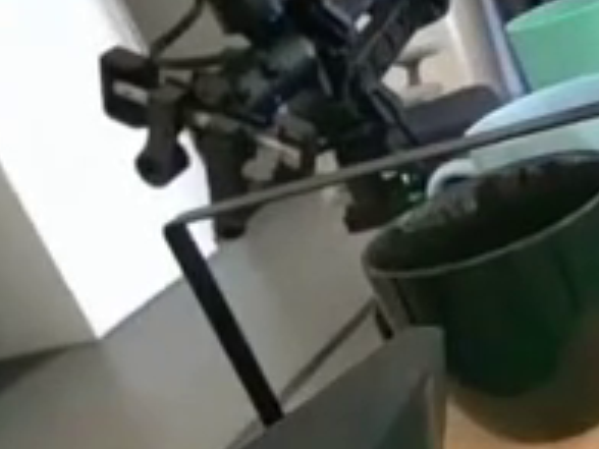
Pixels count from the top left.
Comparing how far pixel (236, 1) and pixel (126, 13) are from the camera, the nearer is pixel (236, 1).
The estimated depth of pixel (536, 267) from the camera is 0.3 m.
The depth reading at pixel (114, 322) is 4.3 m.
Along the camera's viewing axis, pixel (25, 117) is 4.2 m out.
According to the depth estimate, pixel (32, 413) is 3.8 m from the camera.
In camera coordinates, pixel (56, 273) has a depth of 4.2 m.
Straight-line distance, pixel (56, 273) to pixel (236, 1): 3.4 m.
